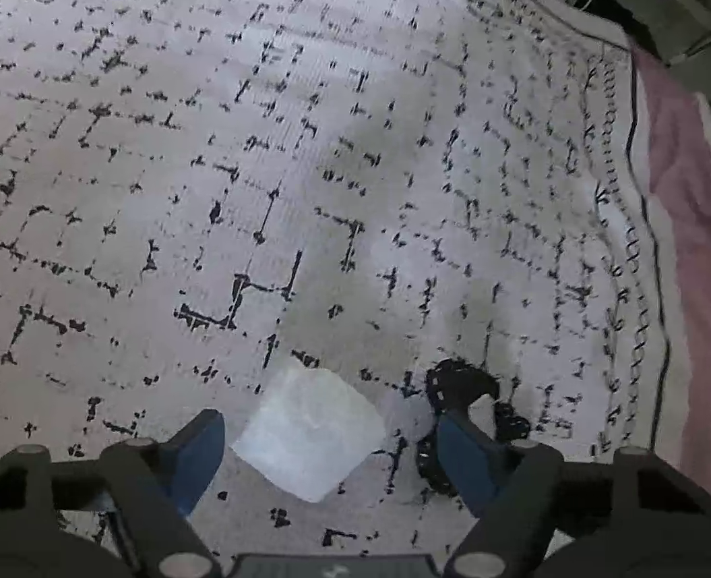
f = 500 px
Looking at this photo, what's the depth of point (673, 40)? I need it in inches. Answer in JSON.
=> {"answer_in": 29.4}
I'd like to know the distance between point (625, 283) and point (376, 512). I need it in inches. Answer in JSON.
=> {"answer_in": 8.6}
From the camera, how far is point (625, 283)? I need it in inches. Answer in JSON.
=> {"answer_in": 11.5}
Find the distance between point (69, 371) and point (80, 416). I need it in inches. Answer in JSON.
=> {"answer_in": 0.7}
